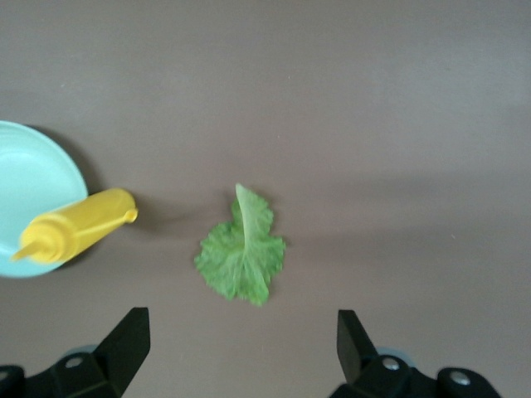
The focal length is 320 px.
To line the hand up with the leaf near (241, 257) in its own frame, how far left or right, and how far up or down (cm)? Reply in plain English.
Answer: In the gripper frame, pointing the fingers straight at the leaf near (241, 257) calls for a shift of 2.2 cm to the left and 4.7 cm down.
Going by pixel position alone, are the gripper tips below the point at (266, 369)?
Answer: No.
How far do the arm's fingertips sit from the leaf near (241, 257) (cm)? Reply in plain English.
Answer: The leaf near (241, 257) is 26.7 cm away.
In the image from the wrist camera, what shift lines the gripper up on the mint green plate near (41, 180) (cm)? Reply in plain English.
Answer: The move is 27.6 cm to the left and 5.7 cm up.
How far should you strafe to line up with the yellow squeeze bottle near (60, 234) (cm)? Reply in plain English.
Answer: Around 17.1 cm to the left.
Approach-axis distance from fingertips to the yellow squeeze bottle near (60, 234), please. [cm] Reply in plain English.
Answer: Estimated 12.1 cm.
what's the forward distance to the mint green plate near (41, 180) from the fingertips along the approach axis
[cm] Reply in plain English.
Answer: I'd say 25.5 cm.
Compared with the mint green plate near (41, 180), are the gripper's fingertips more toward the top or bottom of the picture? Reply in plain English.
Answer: The gripper's fingertips are closer to the bottom edge than the mint green plate near (41, 180).
